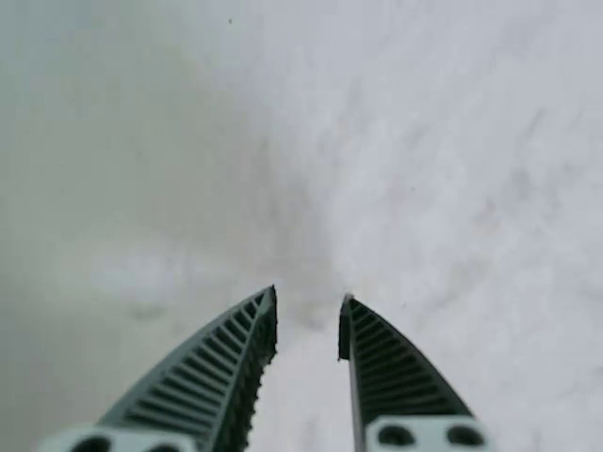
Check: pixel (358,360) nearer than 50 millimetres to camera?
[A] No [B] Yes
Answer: A
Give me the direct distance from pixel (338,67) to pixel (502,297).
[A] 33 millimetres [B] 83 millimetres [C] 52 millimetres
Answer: B
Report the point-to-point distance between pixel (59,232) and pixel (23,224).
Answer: 11 millimetres
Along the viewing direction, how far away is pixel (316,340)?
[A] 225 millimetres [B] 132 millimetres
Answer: B
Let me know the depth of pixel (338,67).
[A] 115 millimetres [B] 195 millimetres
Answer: A
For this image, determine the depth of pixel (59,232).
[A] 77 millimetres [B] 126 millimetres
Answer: B
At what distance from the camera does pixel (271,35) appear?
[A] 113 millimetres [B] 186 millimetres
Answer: A
